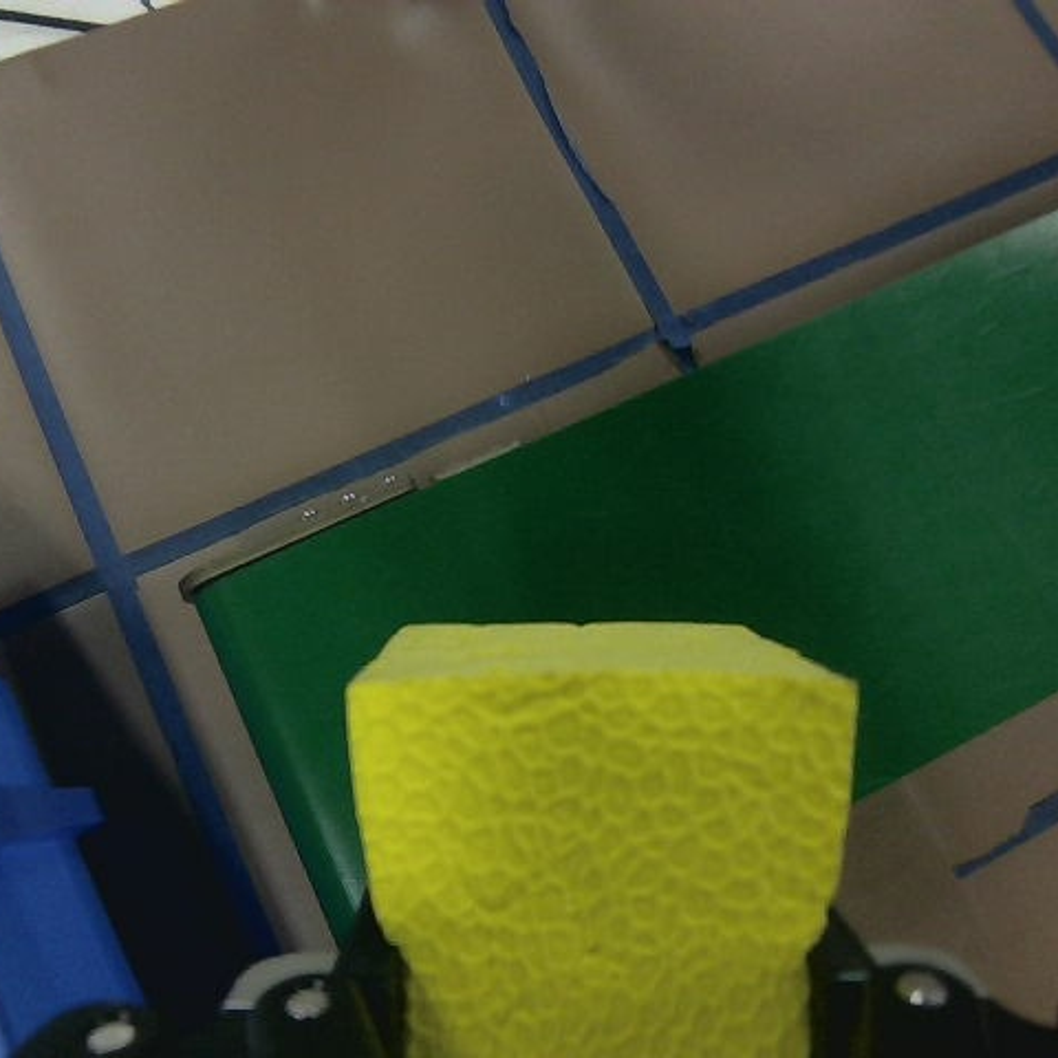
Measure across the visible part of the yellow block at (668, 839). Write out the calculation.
Real size ≈ 6.1 cm
Opposite edges: (362, 839), (845, 839)
Size in the image = 845 - 362 = 483 px
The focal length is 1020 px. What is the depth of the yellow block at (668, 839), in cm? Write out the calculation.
Depth = focal length × real size / size in the image = 1020 × 6.1 / 483 = 12.9 cm
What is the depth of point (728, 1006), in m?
0.13
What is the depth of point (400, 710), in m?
0.13
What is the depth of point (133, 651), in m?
0.38
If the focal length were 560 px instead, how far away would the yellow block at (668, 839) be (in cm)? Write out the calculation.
Depth = focal length × real size / size in the image = 560 × 6.1 / 483 = 7.1 cm
